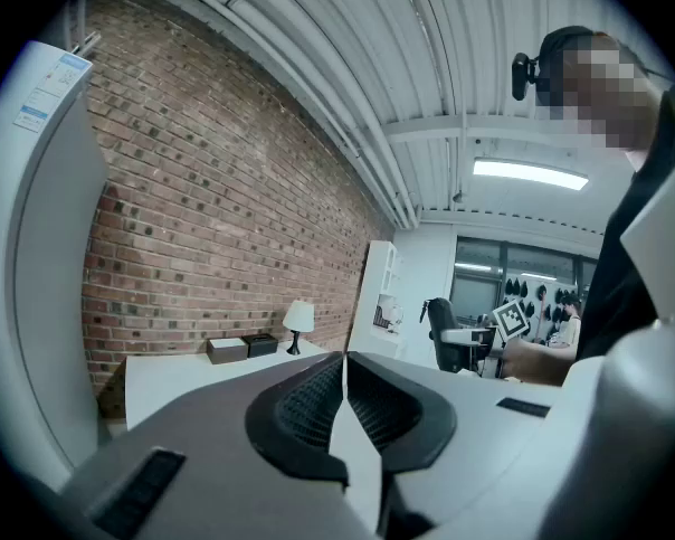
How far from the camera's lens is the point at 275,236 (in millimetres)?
1082

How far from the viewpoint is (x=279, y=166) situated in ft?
3.282

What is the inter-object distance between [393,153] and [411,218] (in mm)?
1090

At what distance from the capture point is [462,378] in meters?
0.065

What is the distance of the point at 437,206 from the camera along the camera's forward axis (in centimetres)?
271.8

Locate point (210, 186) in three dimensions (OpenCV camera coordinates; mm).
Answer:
(-650, -423, 690)

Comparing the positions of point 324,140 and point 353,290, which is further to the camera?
point 353,290

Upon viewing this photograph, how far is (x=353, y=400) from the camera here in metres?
0.096

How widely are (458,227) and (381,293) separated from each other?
83.41 inches

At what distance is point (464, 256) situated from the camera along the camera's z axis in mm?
2754

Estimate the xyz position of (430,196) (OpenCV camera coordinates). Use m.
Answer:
(1.576, -1.248, 2.478)

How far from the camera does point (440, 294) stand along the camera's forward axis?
2.547 m

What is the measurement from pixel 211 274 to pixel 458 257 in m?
3.616

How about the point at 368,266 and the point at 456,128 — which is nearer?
the point at 456,128

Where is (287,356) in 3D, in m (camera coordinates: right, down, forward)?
(-0.336, 0.581, 1.046)

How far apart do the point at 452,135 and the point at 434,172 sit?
904 mm

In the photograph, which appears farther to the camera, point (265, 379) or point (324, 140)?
point (324, 140)

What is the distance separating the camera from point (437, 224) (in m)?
2.828

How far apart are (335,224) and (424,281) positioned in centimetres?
199.6

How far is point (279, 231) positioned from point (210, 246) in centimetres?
46.0

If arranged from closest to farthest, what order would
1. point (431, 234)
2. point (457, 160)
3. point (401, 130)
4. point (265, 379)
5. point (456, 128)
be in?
point (265, 379), point (456, 128), point (401, 130), point (457, 160), point (431, 234)

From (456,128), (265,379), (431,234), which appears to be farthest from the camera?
(431,234)

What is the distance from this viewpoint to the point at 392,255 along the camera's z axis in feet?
7.196
